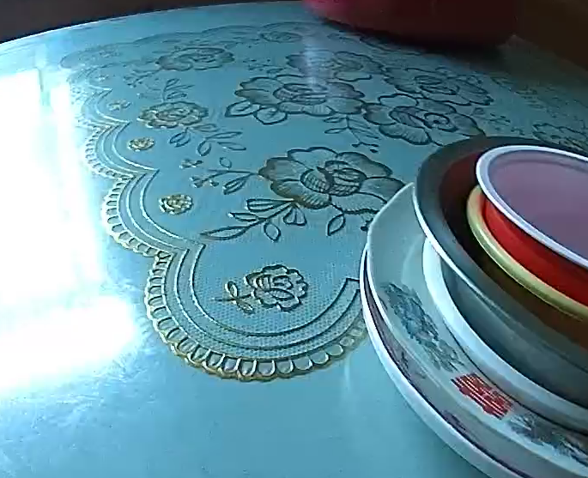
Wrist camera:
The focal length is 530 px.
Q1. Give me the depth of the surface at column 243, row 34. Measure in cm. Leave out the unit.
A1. 66.8

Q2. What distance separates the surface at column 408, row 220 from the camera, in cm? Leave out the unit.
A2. 23.1

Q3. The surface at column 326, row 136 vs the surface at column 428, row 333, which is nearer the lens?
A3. surface at column 428, row 333

